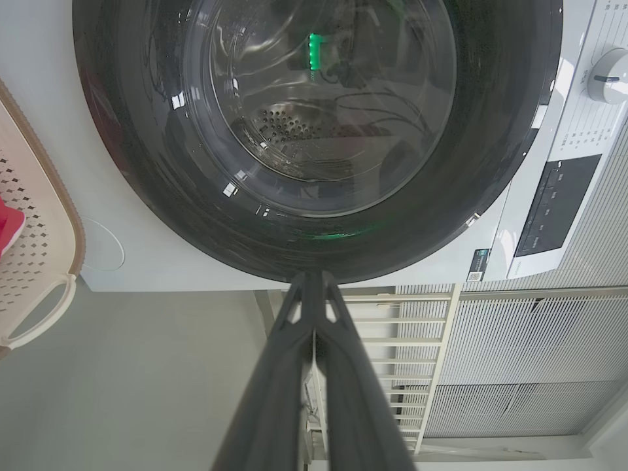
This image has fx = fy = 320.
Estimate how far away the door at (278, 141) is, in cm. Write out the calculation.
Actual size ≈ 47.7 cm
Edge pixels: (104, 141), (531, 141)
Apparent size = 531 - 104 = 427 px
Depth = focal length × actual size / apparent size = 320 × 47.7 / 427 = 35.7 cm
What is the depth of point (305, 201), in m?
0.448
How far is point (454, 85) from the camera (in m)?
0.343
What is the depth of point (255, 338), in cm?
170.4
